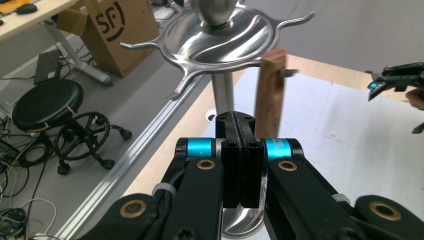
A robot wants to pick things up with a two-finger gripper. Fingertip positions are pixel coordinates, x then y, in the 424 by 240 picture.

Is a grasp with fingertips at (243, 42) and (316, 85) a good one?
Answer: Yes

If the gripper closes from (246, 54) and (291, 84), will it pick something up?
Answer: Yes

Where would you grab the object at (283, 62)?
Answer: [[240, 60], [306, 68]]

